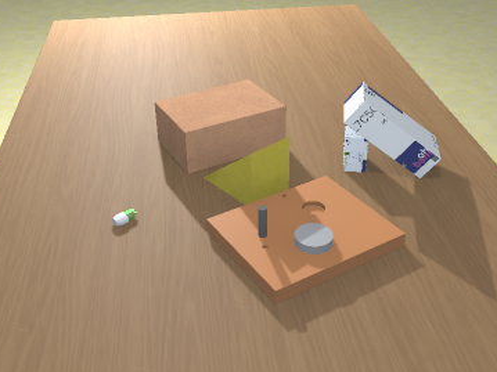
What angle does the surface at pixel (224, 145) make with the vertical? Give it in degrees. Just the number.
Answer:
0
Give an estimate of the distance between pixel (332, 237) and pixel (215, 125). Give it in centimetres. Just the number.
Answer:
27.3
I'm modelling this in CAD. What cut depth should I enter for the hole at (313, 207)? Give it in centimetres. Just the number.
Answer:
0.7
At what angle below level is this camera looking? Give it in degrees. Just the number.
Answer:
33
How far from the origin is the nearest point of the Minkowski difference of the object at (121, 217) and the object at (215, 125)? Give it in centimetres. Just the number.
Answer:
12.3
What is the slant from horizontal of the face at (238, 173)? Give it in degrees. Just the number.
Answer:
90
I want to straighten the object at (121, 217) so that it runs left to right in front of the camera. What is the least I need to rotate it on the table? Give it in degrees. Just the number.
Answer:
44
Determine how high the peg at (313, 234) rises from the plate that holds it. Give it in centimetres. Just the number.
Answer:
1.2
